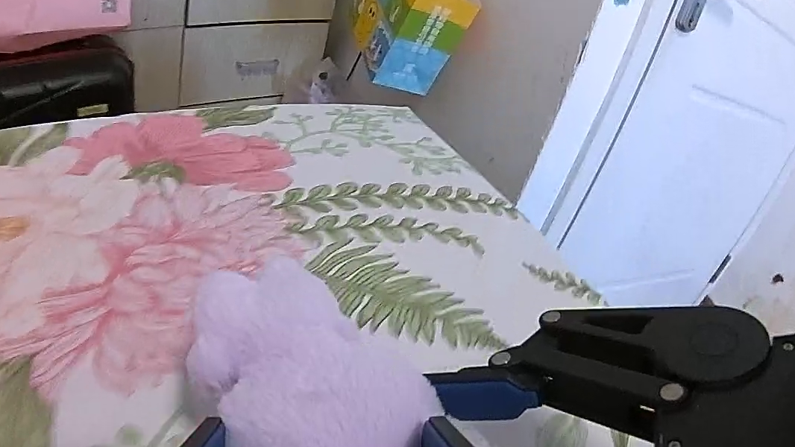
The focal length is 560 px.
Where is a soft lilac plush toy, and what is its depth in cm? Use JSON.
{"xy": [325, 412], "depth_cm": 14.7}
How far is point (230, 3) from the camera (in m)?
0.999
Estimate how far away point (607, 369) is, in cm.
15.7
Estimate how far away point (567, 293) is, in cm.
36.5
